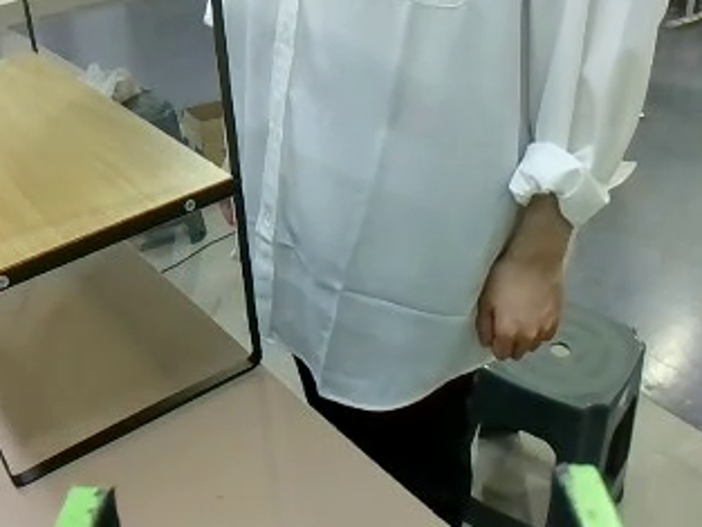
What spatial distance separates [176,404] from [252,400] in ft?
0.18

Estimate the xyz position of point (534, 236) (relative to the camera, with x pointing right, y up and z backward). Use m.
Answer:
(0.151, 0.022, -0.650)

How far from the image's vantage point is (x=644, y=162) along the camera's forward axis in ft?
9.06

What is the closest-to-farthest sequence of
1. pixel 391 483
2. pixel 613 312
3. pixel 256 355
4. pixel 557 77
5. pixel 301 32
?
1. pixel 391 483
2. pixel 557 77
3. pixel 256 355
4. pixel 301 32
5. pixel 613 312

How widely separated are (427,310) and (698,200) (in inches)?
84.08

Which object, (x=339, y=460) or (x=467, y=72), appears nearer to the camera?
(x=339, y=460)

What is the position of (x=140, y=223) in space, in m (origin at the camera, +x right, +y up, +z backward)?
(-0.131, 0.025, -0.490)

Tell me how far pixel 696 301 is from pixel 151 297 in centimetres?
179.5

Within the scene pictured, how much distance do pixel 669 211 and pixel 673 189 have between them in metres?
0.16

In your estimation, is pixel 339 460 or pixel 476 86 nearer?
pixel 339 460

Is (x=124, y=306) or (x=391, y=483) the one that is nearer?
(x=391, y=483)

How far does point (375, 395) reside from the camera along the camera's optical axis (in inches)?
31.31

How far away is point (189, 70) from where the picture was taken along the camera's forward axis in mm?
3466

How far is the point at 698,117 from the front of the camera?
3104 millimetres

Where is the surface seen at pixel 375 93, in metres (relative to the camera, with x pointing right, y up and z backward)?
(0.021, 0.140, -0.652)

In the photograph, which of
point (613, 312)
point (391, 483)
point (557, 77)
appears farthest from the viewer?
point (613, 312)

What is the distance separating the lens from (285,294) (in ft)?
2.66

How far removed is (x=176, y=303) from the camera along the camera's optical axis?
685mm

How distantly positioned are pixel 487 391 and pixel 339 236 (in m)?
0.66

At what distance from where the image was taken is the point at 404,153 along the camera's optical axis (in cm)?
66.2

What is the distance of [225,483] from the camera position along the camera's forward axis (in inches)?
20.33

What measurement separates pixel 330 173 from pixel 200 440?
27.4 centimetres

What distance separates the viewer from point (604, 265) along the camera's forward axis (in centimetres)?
223.6
